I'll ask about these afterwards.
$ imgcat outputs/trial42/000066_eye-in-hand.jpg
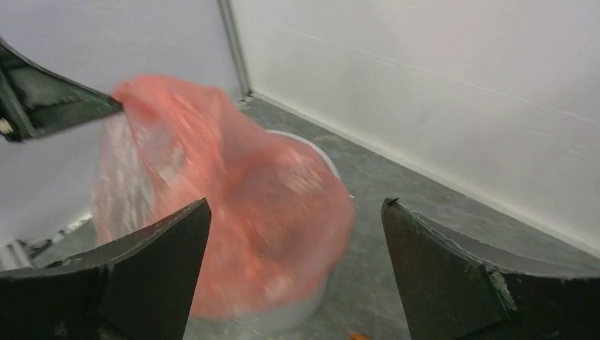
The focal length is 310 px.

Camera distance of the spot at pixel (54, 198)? About 72.4 cm.
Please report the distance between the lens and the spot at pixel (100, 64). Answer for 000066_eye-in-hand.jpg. Depth: 67.1 cm.
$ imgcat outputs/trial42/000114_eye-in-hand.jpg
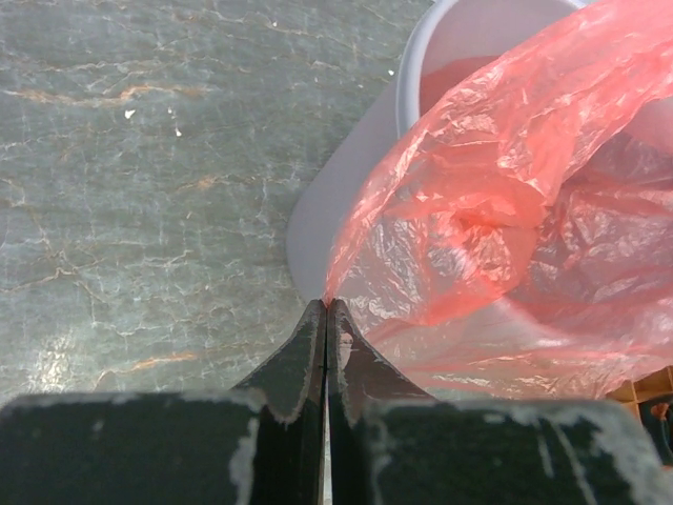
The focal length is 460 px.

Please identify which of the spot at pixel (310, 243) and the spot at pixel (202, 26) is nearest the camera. The spot at pixel (310, 243) is nearer the lens.
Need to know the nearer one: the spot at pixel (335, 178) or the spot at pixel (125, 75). Closer: the spot at pixel (335, 178)
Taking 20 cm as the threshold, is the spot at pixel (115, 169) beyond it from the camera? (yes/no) Yes
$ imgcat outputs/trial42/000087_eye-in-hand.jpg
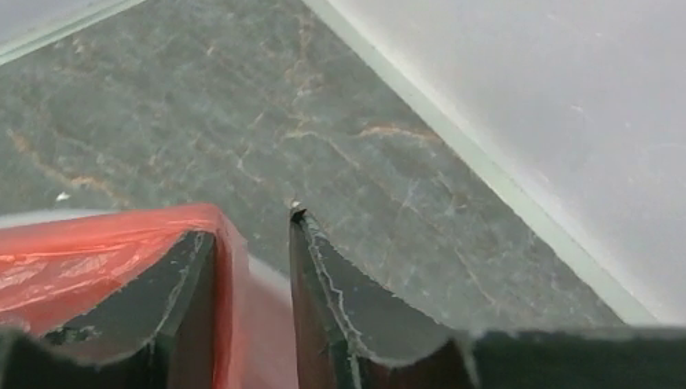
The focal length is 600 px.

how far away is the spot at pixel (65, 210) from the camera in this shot Somewhere near 48.9 cm.
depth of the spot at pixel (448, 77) 56.1 cm, roughly.
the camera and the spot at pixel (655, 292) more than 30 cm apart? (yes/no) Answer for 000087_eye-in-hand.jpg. Yes
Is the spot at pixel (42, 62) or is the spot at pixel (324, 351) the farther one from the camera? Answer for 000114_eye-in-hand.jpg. The spot at pixel (42, 62) lies farther out.
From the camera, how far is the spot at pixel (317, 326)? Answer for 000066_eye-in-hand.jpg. The depth is 52.6 cm.
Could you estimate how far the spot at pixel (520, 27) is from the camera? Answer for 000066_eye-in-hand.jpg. Estimated at 45.0 cm.
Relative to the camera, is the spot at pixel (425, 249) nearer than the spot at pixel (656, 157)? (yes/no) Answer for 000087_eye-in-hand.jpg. No
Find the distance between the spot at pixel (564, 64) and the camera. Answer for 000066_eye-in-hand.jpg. It's roughly 44.1 cm from the lens.
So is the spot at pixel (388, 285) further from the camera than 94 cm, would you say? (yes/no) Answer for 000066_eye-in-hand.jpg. No
